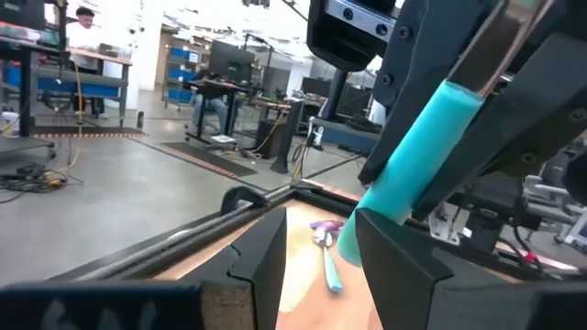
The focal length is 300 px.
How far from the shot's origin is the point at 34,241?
158.9 cm

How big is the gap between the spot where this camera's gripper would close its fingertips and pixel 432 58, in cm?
7.4

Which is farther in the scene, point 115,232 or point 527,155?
point 115,232

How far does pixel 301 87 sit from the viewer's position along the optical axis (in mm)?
5082

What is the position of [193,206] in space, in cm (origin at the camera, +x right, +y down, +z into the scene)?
(-82.8, 31.5, 240.7)

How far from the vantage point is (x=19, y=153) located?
255.2cm

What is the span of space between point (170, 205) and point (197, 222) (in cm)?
32.7

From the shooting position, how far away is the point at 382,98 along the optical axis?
0.154 m

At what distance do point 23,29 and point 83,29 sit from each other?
4.360ft

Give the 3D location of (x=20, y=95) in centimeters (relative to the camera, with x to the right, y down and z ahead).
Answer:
(-244.1, -63.9, 260.5)

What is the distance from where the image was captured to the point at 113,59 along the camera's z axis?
384.6 cm

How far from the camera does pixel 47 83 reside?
9.305 ft

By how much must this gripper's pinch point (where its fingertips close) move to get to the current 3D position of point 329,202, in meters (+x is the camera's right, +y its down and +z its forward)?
(0.060, 0.052, 0.510)

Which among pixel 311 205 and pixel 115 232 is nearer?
pixel 311 205

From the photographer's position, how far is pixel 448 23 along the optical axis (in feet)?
0.359

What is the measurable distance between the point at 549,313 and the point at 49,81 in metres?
3.802

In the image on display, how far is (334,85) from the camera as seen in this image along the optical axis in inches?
39.57

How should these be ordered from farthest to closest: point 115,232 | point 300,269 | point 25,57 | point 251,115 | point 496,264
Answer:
point 251,115, point 25,57, point 115,232, point 496,264, point 300,269

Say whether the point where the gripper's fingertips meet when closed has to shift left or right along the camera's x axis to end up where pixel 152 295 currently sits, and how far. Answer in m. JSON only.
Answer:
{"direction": "left", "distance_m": 0.027}

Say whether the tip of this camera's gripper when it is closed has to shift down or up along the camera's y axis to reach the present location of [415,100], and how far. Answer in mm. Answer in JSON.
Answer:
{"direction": "up", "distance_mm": 43}

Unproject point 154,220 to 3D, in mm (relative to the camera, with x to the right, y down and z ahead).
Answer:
(-992, 369, 2072)

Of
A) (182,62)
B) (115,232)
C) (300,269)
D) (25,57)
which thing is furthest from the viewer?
(182,62)

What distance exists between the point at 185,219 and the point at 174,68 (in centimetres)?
393.0

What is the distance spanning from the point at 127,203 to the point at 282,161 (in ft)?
6.348

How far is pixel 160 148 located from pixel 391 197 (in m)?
3.996

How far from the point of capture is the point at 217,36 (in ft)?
16.826

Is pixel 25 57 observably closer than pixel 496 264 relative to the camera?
No
